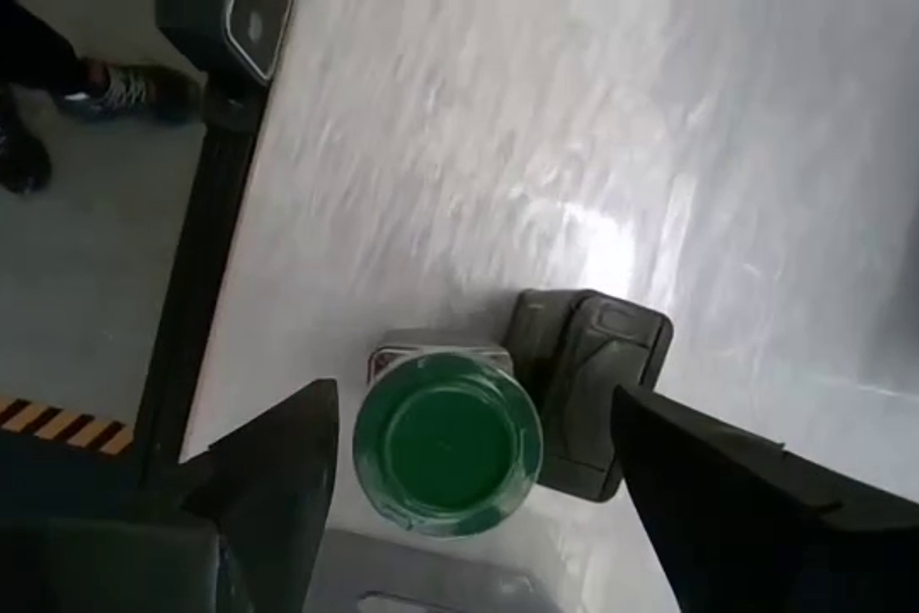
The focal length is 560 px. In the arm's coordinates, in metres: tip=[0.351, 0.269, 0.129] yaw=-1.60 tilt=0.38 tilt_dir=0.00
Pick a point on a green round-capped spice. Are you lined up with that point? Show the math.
Green round-capped spice: pixel (445, 445)
Spot straight below the gripper: (477, 400)
Error right in the picture: about -0.007 m
Error up in the picture: about -0.010 m
Picture right, in the arm's axes = (cos(yaw), sin(yaw)) = (cos(-1.60), sin(-1.60)) = (-0.029, -1.000)
Picture up, in the arm's axes = (-sin(yaw), cos(yaw)) = (1.000, -0.029)
Move = error right * picture right + error up * picture up = -0.007 * (-0.029, -1.000) + (-0.010) * (1.000, -0.029) = (-0.010, 0.007) m
Target = tip + move = (0.351, 0.269) + (-0.010, 0.007) = (0.341, 0.276) m
Length of the move = sqrt((-0.010)^2 + 0.007^2) = 0.012 m
Lined up (within 0.02 m)? 0.012 < 0.02, so yes
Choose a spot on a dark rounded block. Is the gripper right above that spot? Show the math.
Dark rounded block: pixel (593, 392)
Spot straight below the gripper: (477, 400)
Error right in the picture: about 0.036 m
Error up in the picture: about -0.004 m
Picture right, in the arm's axes = (cos(yaw), sin(yaw)) = (cos(-1.60), sin(-1.60)) = (-0.029, -1.000)
Picture up, in the arm's axes = (-sin(yaw), cos(yaw)) = (1.000, -0.029)
Move = error right * picture right + error up * picture up = 0.036 * (-0.029, -1.000) + (-0.004) * (1.000, -0.029) = (-0.005, -0.036) m
Target = tip + move = (0.351, 0.269) + (-0.005, -0.036) = (0.346, 0.233) m
Length of the move = sqrt((-0.005)^2 + (-0.036)^2) = 0.036 m
Lined up (within 0.02 m)? 0.036 >= 0.02, so no
